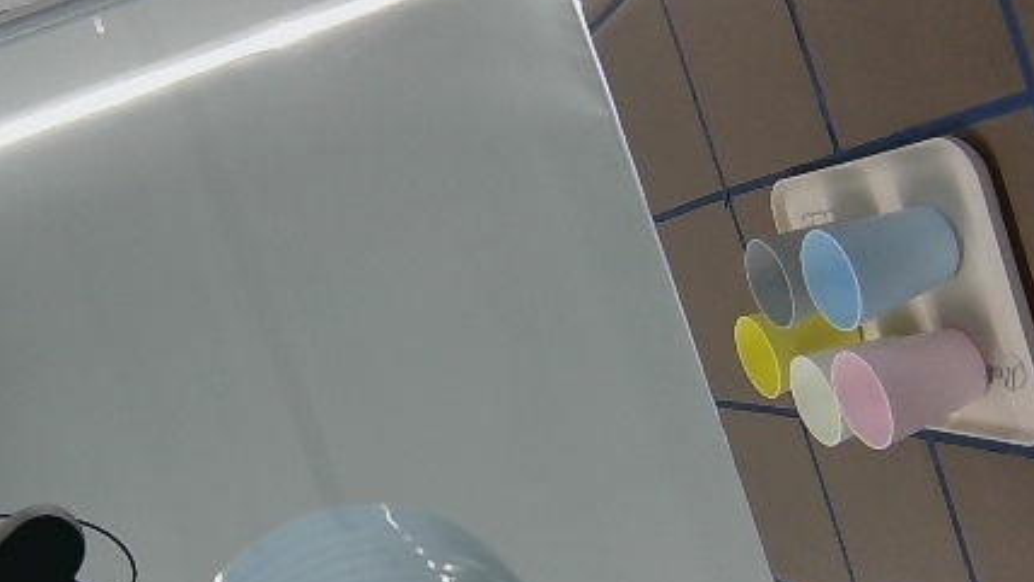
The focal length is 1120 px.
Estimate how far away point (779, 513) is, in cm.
131.4
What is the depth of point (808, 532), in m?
1.244
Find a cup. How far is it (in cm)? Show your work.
Location: (868, 266)
Opposite edges: (872, 219), (894, 308)
Size in pixels = sqrt((894 - 872)^2 + (308 - 219)^2) = 92 px
Actual size: about 6.4 cm
Distance from the camera = focal length * actual size / size in pixels = 1120 * 6.4 / 92 = 77.9 cm
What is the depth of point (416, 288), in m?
2.507
